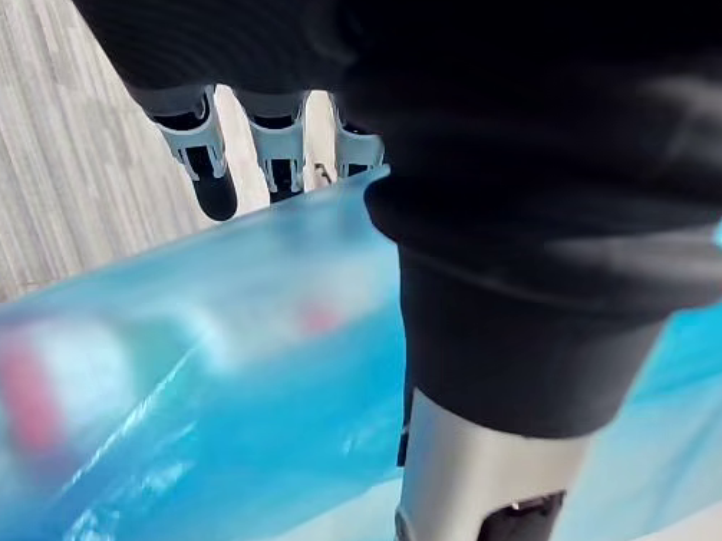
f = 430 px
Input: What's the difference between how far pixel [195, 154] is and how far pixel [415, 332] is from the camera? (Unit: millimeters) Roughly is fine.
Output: ~86 mm
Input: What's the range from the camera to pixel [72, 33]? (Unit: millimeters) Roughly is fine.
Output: ~1147 mm
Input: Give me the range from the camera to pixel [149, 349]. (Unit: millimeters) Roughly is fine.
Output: ~99 mm
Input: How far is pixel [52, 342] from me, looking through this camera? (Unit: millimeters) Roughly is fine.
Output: ~97 mm
